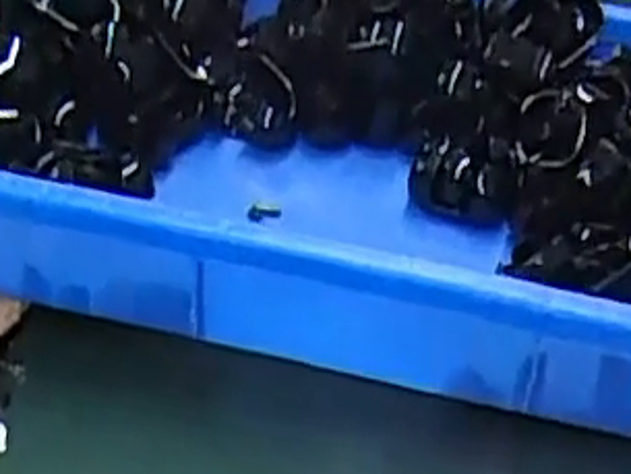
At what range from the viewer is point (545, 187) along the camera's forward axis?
19.93 inches

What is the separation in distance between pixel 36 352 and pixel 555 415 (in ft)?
0.66

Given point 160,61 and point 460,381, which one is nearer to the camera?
point 460,381

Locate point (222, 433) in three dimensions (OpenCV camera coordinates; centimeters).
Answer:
(-3.4, 7.2, 44.0)

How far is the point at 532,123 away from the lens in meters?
0.53

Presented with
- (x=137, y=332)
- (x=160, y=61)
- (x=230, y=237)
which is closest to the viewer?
(x=230, y=237)

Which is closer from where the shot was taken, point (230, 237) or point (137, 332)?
point (230, 237)

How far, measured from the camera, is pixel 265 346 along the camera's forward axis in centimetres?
45.2

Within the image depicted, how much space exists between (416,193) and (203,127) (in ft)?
0.36

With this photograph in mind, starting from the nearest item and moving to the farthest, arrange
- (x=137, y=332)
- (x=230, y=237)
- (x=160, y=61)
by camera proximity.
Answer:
(x=230, y=237) → (x=137, y=332) → (x=160, y=61)

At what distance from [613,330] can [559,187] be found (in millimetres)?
112

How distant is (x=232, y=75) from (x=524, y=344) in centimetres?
23.0

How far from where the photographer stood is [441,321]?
0.42 meters

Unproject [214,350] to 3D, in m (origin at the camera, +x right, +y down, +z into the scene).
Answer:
(-0.039, 0.043, 0.460)

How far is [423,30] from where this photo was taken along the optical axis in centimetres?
57.7

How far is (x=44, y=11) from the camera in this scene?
1.826 feet

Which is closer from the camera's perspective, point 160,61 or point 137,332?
point 137,332

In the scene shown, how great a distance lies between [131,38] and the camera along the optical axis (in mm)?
551

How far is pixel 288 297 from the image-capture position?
427mm

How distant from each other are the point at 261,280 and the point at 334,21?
0.606ft

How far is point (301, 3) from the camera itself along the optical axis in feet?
1.91

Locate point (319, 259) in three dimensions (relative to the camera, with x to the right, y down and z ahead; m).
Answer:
(0.001, 0.008, 0.413)

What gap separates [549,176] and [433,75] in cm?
8.0
